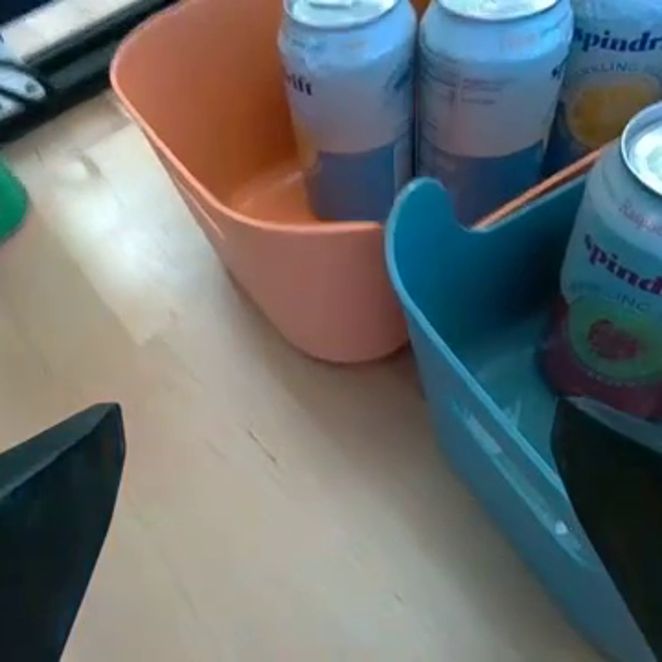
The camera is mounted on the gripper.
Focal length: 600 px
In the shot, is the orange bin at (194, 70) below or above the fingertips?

above

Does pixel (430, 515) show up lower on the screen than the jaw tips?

yes

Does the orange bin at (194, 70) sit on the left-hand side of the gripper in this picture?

yes

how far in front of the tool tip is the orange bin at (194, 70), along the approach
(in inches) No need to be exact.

9 inches

